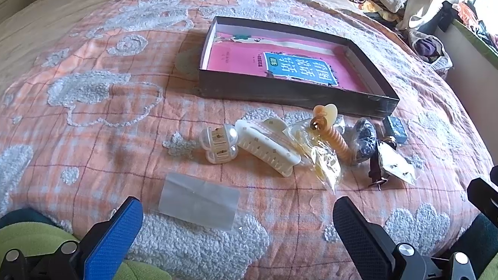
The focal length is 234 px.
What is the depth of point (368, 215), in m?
0.214
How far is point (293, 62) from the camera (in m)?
0.382
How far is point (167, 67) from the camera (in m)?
0.343
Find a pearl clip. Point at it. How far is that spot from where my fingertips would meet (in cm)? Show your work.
Where the fingertips would meet: at (235, 197), depth ≈ 13.1 cm
Pearl clip: at (219, 144), depth ≈ 22.2 cm
Forward = object depth - fingertip depth = 22.2 - 13.1 = 9.1 cm
Right of the fingertips ≈ -1.5 cm
Down from the fingertips ≈ -2.8 cm
Distance = sqrt(forward^2 + right^2 + down^2) = sqrt(9.1^2 + (-1.5)^2 + (-2.8)^2) = 9.6 cm
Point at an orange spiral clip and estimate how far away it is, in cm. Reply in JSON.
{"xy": [335, 133], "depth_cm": 24.6}
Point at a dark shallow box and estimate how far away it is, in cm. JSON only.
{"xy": [297, 95], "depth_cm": 29.2}
